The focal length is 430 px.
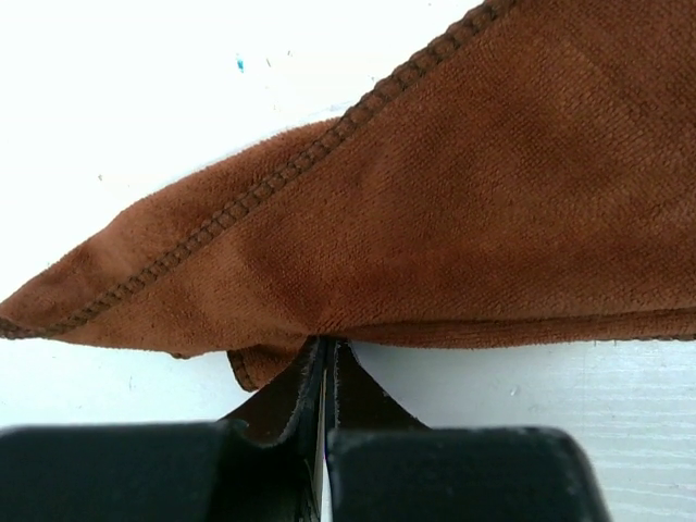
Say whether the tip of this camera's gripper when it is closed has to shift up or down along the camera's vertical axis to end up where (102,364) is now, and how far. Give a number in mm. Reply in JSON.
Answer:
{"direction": "down", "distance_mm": 22}

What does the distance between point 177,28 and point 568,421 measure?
18.2 cm

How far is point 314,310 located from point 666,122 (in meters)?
0.100

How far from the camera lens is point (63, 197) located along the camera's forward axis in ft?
0.585

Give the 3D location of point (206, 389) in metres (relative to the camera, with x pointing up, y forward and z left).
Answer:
(-0.053, 0.177, 0.063)

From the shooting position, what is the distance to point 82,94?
16.3 centimetres

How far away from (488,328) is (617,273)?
0.036 meters

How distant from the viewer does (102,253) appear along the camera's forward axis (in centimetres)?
15.2

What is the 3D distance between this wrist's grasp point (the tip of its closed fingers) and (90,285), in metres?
0.090

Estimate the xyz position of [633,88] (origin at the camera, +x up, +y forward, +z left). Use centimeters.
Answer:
(4.0, 9.5, -6.3)

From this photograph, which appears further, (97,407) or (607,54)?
(97,407)

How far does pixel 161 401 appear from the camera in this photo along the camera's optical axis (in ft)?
0.616

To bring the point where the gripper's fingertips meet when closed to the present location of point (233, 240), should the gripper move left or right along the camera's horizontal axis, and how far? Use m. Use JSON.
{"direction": "left", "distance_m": 0.029}

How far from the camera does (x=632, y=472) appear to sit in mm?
129

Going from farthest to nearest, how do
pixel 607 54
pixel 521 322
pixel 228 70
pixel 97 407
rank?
pixel 97 407 > pixel 228 70 > pixel 521 322 > pixel 607 54

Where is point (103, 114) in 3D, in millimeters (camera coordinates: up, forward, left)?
(58, 162, 97)

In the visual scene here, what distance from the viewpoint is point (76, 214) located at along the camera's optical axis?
178 millimetres

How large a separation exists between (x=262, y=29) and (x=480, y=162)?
0.272 feet

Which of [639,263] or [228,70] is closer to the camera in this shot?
[639,263]

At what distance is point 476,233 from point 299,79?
7.4 centimetres

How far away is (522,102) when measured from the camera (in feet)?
0.334

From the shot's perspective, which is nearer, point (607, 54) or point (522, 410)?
point (607, 54)

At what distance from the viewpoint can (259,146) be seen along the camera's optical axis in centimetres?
12.5

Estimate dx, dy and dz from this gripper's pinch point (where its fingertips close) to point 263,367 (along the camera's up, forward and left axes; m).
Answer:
(-0.013, 0.006, 0.025)

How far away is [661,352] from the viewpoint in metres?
0.118

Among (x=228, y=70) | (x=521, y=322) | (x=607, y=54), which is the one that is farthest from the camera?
(x=228, y=70)

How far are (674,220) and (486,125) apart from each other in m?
0.049
